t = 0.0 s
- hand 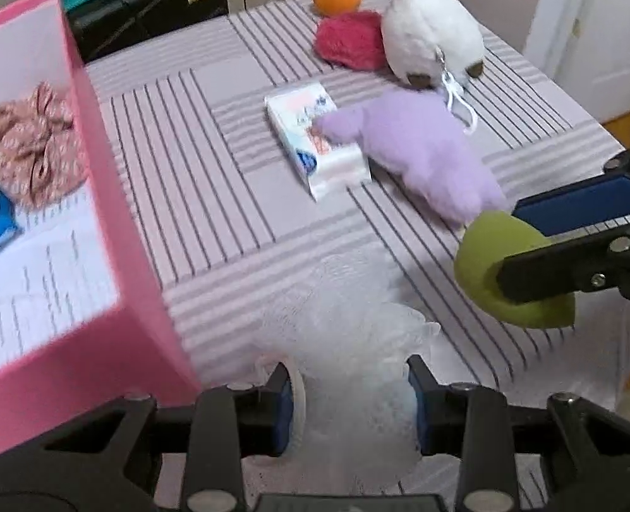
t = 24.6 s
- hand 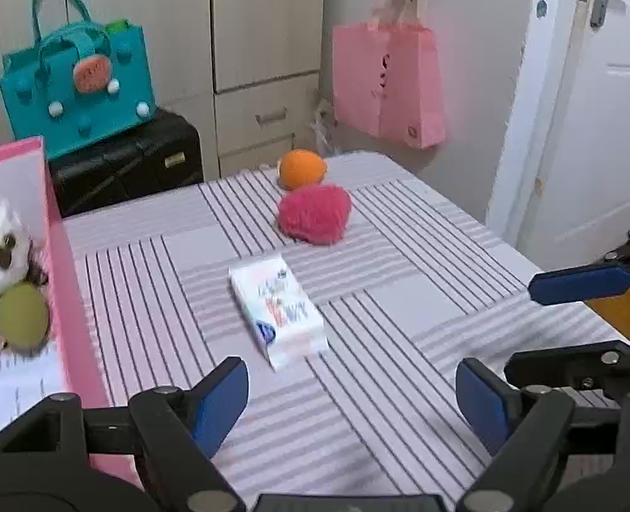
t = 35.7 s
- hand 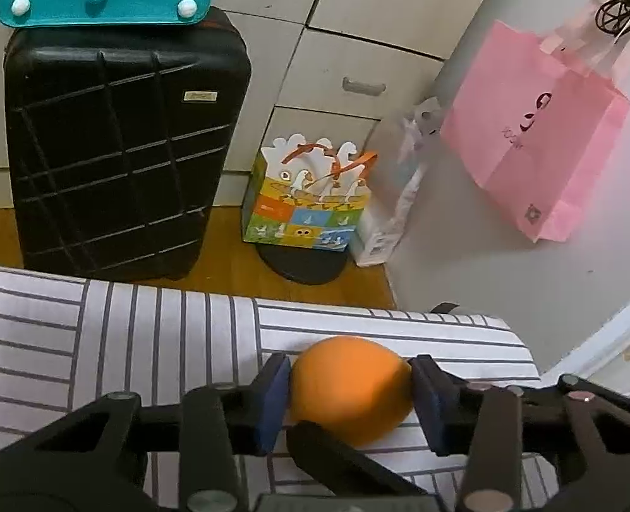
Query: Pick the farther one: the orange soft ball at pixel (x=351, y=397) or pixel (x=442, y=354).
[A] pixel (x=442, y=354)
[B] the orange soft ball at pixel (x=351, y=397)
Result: [A] pixel (x=442, y=354)
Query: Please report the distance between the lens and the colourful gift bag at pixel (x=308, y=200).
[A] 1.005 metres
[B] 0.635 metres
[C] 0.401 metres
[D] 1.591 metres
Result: [A] 1.005 metres
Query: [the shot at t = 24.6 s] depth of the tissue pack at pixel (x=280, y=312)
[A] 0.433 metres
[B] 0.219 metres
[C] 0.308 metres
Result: [C] 0.308 metres
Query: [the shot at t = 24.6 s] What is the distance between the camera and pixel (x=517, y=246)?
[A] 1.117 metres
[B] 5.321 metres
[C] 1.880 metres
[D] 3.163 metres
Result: [A] 1.117 metres
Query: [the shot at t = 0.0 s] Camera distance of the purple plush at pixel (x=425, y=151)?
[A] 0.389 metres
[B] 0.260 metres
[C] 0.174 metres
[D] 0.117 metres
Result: [B] 0.260 metres
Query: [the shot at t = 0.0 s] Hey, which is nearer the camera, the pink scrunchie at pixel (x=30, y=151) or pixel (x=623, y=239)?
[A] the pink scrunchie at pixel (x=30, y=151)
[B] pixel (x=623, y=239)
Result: [B] pixel (x=623, y=239)
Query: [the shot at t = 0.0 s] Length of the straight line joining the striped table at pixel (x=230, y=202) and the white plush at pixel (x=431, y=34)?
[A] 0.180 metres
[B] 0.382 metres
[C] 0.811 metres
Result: [A] 0.180 metres
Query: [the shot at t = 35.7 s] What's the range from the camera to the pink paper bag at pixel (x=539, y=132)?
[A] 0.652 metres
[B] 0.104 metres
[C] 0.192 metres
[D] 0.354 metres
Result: [A] 0.652 metres
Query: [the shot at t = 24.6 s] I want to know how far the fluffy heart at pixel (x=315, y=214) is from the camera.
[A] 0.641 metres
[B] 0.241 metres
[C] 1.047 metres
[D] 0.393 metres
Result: [D] 0.393 metres
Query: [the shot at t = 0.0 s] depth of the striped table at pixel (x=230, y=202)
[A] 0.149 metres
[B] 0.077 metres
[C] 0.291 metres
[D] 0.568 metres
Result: [C] 0.291 metres
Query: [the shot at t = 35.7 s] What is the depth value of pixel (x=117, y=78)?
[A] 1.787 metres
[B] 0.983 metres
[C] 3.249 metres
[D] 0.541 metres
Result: [D] 0.541 metres
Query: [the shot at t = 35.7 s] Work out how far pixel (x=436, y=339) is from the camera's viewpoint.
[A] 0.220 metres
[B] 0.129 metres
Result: [A] 0.220 metres
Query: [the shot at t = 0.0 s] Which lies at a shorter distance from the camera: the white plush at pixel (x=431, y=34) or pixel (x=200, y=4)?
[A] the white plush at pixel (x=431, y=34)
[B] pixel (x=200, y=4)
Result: [A] the white plush at pixel (x=431, y=34)
